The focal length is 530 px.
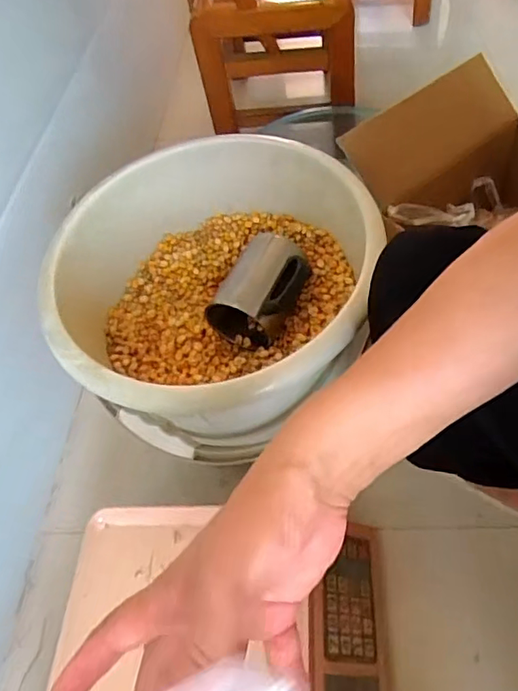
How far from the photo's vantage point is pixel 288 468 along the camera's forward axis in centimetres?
26.8

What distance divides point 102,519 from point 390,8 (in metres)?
1.480

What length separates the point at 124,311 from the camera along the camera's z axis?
0.644 metres

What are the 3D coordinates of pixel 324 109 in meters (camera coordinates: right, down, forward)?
(0.122, -0.440, 0.904)

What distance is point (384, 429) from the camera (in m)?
0.282

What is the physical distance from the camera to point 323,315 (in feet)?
1.924

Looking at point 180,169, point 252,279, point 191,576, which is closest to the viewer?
point 191,576

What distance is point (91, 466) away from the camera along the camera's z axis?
30.86 inches

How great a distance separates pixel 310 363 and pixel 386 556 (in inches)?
12.56

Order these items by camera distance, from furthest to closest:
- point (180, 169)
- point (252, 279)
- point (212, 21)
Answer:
point (212, 21), point (180, 169), point (252, 279)

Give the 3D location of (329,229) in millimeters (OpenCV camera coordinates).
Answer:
(89, -147, 628)

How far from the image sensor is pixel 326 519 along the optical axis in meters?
0.282

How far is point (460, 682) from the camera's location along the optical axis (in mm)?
616

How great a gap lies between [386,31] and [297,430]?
159.2 cm

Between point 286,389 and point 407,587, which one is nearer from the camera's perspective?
point 286,389

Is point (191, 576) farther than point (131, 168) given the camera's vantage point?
No

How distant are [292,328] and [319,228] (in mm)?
137

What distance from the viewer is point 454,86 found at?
585 mm

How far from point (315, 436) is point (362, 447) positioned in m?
0.025

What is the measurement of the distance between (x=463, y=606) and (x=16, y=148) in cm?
136.3

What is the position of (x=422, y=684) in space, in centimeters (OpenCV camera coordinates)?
(17.8, 34.8, 62.5)

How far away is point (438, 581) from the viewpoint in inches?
25.46

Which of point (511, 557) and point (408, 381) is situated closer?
point (408, 381)
